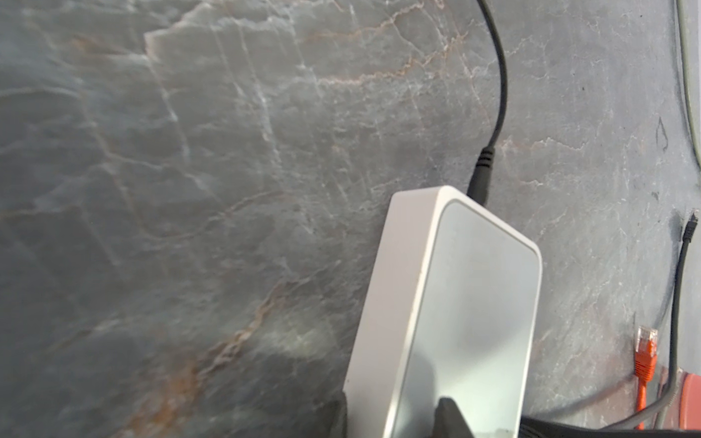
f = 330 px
Give me the range from the camera to the surface at 47,115. Roughly is fine.
It's roughly 7 cm from the lens.
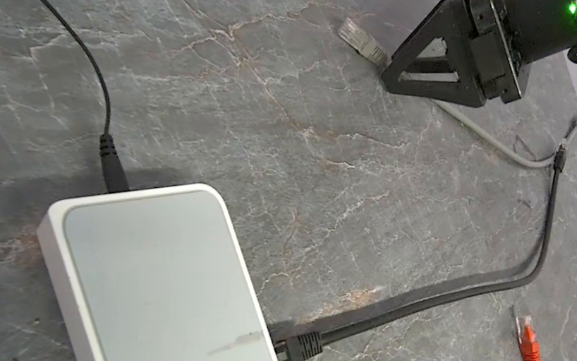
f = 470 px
Give me the range from the camera to the surface at 239,266. Roughly is fine.
It's roughly 22 cm from the lens.
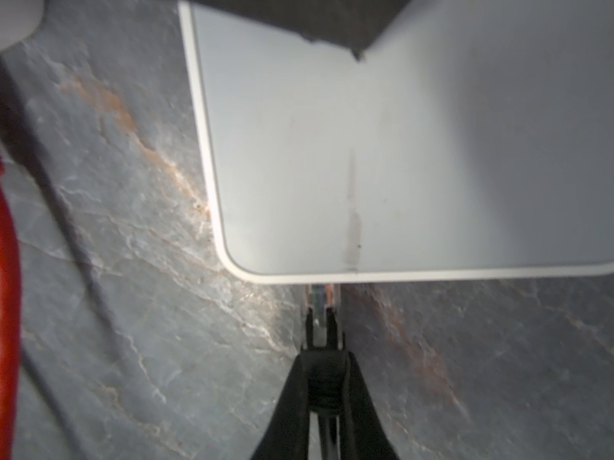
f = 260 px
Give me the range from the camera to the surface at 87,149. Roughly is fine.
It's roughly 9 cm from the lens.
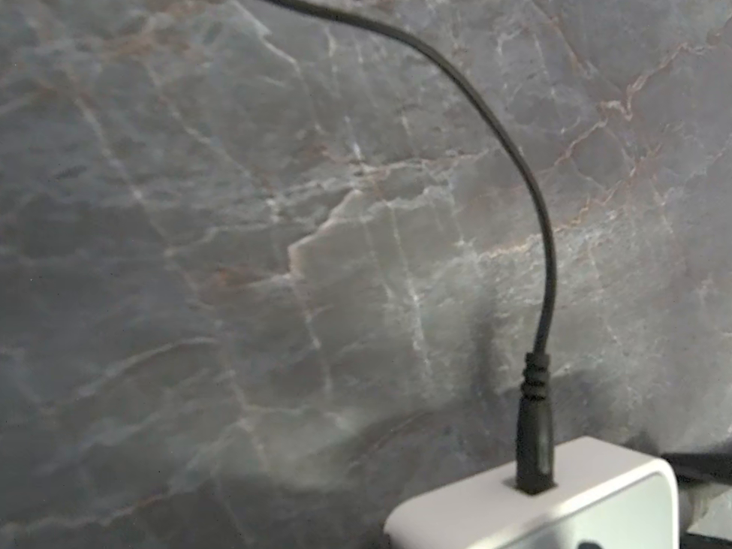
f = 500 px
Give me the range from the camera to the surface at 70,303. Roughly is fine.
It's roughly 8 cm from the lens.
